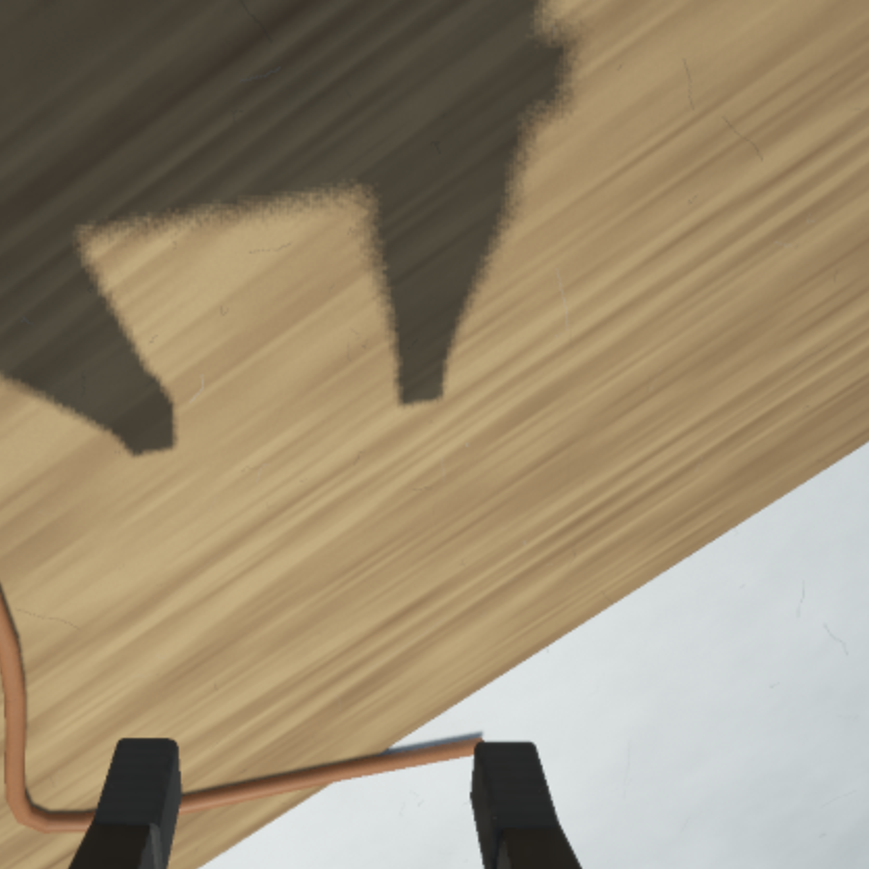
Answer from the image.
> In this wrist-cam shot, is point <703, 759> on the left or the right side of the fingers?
Right
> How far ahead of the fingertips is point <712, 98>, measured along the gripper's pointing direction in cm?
9.7 cm
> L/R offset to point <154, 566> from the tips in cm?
Left: 4.3 cm
